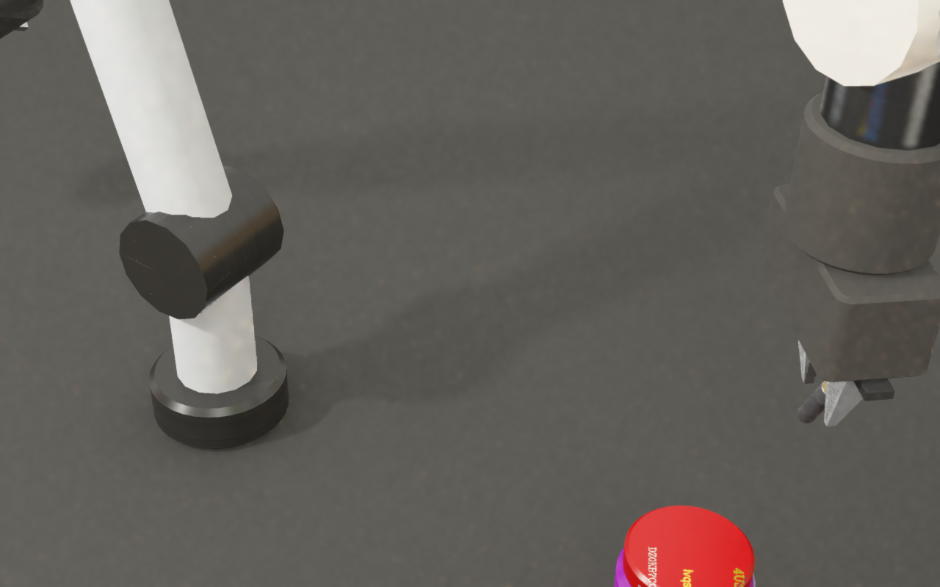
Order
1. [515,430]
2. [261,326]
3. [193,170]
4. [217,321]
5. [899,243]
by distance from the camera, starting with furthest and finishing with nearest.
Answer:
[261,326] > [515,430] > [217,321] > [193,170] > [899,243]

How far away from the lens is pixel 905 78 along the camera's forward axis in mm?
586

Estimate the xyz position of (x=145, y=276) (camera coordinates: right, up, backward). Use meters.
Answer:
(-0.198, 0.010, -0.824)

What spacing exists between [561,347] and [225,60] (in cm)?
54.8

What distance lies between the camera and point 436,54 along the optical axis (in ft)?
4.46

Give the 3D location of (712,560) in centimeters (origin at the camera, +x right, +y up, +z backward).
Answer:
(12.1, -13.3, -67.4)

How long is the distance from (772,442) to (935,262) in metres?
0.27

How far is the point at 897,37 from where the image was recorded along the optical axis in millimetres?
554

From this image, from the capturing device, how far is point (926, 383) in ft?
3.12

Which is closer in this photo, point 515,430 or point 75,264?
point 515,430

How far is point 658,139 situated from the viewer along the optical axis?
1228mm

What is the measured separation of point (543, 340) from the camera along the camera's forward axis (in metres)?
0.98

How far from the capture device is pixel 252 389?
0.88 meters

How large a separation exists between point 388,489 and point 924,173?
15.72 inches

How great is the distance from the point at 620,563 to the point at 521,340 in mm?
308

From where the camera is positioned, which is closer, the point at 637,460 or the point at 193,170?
the point at 193,170

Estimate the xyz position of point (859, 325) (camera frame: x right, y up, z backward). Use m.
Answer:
(0.184, -0.015, -0.636)

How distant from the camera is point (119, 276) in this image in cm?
103.8

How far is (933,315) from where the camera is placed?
2.095ft

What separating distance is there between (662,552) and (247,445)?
32.3 cm

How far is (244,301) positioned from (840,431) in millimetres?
406

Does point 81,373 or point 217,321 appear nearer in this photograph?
point 217,321

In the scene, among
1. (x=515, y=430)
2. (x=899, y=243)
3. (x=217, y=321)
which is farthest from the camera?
(x=515, y=430)
